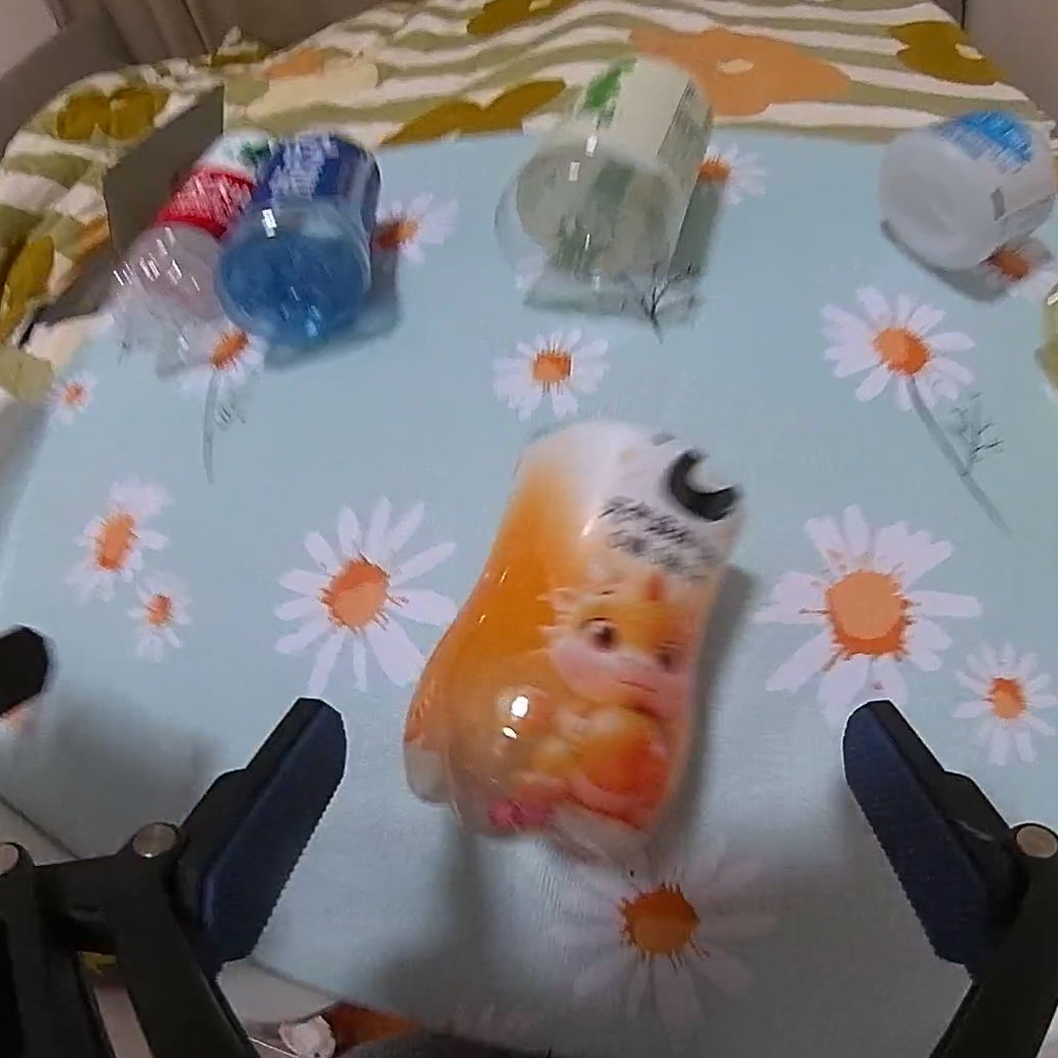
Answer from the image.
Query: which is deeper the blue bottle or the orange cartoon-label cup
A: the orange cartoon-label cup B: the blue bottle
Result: B: the blue bottle
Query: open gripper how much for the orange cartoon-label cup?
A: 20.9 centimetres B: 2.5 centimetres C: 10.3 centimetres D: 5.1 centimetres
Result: D: 5.1 centimetres
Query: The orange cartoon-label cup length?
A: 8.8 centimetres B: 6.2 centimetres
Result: A: 8.8 centimetres
